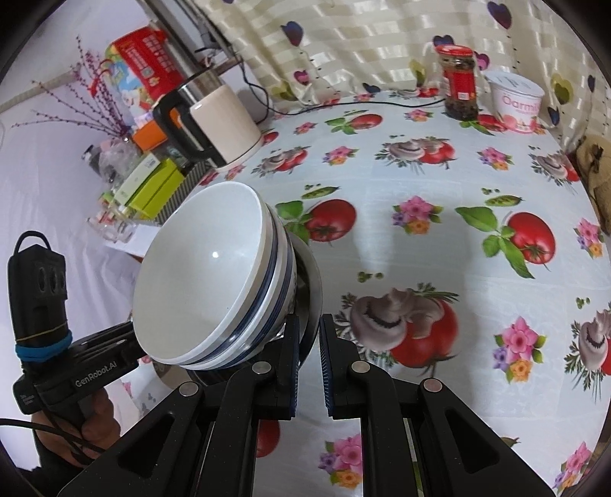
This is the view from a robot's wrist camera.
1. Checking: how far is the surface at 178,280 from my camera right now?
It's roughly 157 mm from the lens.
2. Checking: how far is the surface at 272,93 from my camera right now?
It's roughly 481 mm from the lens.
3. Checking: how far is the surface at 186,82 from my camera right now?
It's roughly 334 mm from the lens.
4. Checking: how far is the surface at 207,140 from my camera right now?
It's roughly 429 mm from the lens.
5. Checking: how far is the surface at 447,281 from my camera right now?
It's roughly 187 mm from the lens.
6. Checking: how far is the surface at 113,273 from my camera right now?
It's roughly 892 mm from the lens.
